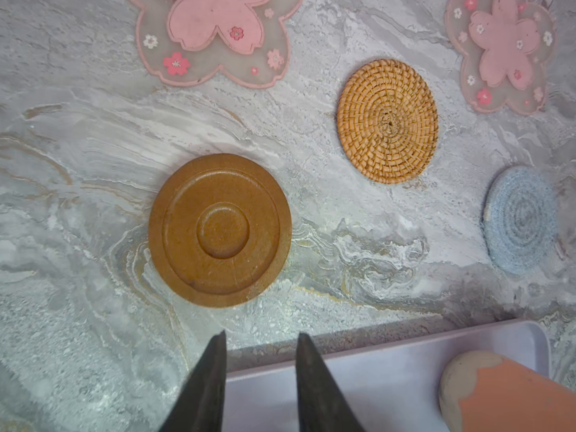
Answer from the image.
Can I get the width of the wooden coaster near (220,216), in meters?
0.108 m
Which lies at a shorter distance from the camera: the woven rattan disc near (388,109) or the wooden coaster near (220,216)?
the wooden coaster
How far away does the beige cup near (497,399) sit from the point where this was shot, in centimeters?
21.6 cm
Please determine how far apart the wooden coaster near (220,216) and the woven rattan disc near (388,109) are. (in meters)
0.178 m
